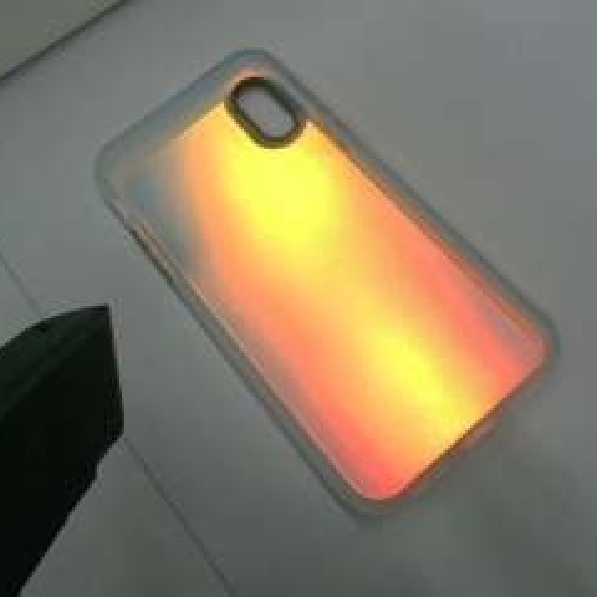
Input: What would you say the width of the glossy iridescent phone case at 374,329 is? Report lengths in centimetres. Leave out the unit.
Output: 7.7
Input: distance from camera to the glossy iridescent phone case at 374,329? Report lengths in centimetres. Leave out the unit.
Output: 16.0
